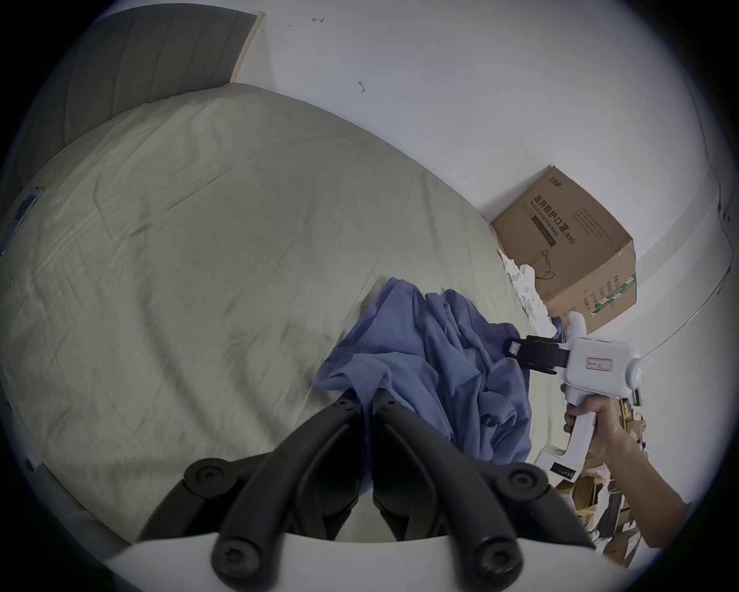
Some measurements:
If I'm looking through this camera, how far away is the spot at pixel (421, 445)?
0.061 m.
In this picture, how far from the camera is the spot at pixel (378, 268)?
0.301 m.
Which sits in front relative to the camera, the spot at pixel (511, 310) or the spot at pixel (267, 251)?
The spot at pixel (267, 251).
